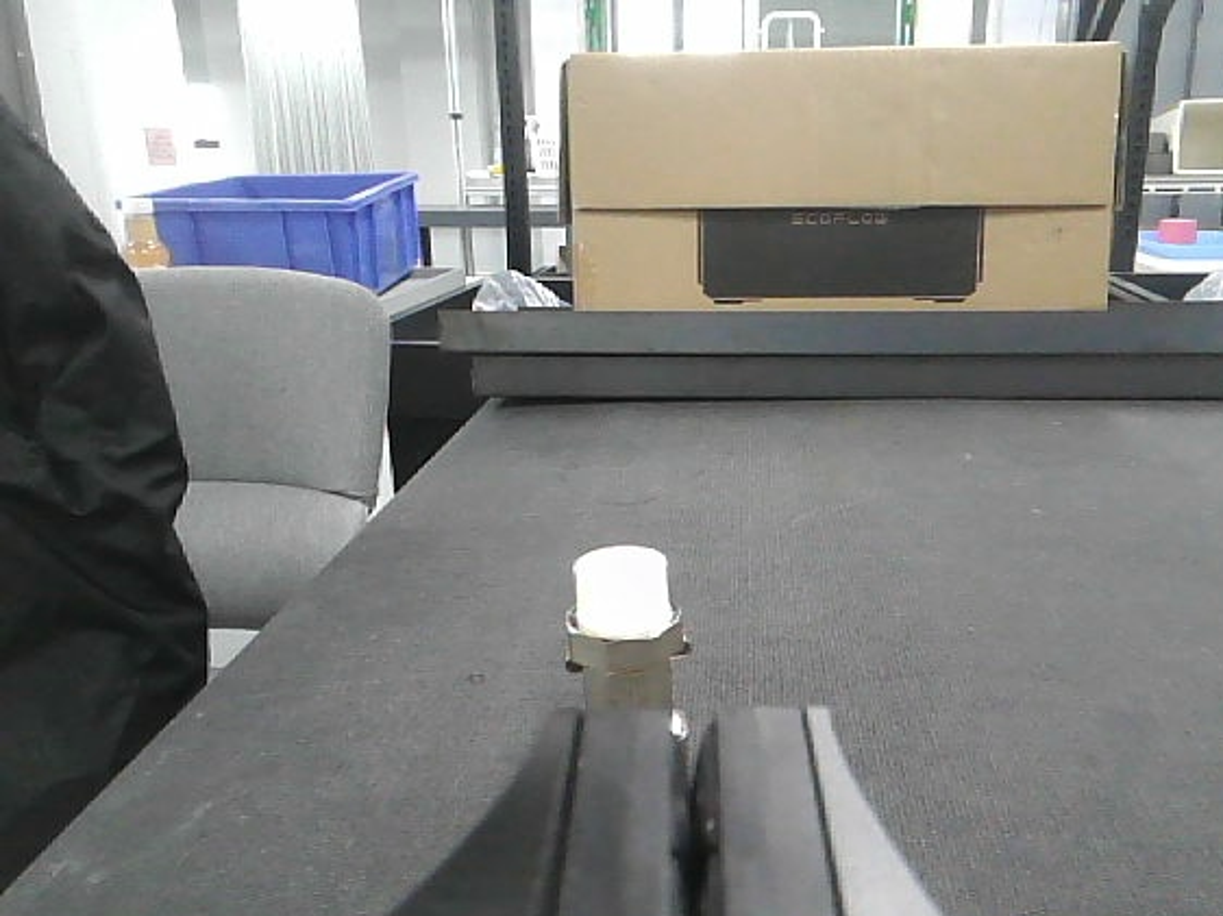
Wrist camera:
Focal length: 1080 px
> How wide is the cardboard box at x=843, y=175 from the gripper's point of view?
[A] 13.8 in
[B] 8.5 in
B
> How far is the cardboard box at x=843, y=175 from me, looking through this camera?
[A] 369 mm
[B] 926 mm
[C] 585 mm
B
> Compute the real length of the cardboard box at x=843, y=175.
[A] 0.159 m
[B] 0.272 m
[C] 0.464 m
C
